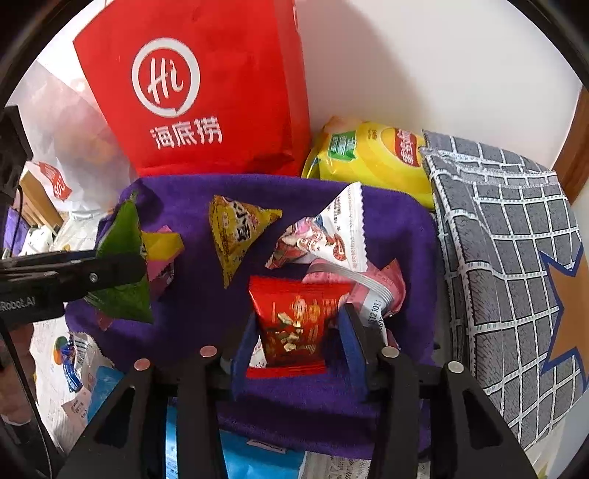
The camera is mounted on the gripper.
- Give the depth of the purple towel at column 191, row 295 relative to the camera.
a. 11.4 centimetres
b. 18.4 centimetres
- b. 18.4 centimetres
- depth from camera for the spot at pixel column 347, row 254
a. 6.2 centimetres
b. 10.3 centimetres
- b. 10.3 centimetres
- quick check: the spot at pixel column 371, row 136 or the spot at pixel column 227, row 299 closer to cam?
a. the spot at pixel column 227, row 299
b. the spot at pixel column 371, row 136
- a. the spot at pixel column 227, row 299
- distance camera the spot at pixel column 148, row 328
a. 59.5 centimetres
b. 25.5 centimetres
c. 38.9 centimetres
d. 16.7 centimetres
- d. 16.7 centimetres
